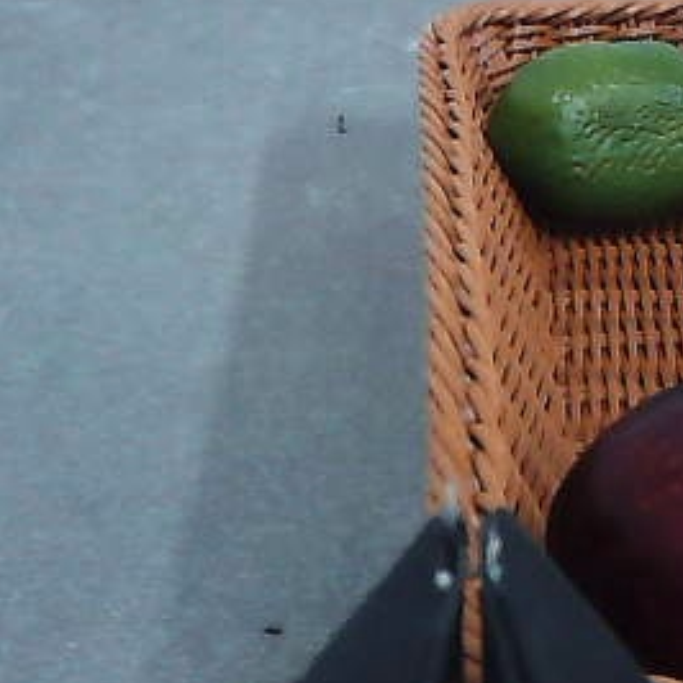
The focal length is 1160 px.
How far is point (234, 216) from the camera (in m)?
0.410
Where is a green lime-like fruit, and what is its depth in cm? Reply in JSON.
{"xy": [607, 129], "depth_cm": 35.0}
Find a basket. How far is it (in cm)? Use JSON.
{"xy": [555, 327], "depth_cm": 33.5}
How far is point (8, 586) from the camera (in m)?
0.270
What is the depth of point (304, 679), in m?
0.091
